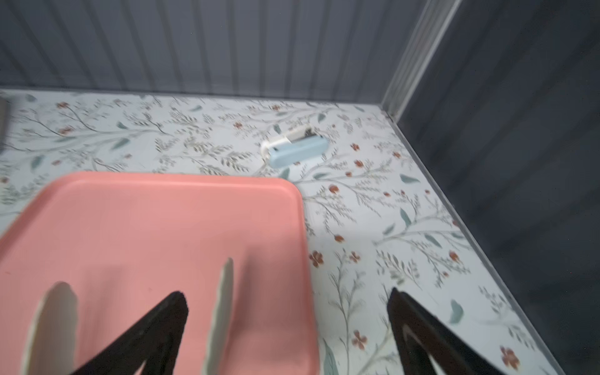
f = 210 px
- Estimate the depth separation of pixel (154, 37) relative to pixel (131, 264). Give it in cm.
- About 16.7 centimeters.
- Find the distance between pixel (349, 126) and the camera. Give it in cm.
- The depth is 41.6 centimeters.
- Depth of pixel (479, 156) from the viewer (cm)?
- That's 32.4 centimeters.
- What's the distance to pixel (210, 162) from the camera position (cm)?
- 31.2 centimeters from the camera.
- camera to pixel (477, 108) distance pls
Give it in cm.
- I'd estimate 32.7 centimeters.
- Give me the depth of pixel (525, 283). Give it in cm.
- It's about 26.2 centimeters away.
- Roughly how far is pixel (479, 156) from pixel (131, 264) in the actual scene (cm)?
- Roughly 47.7 centimeters.
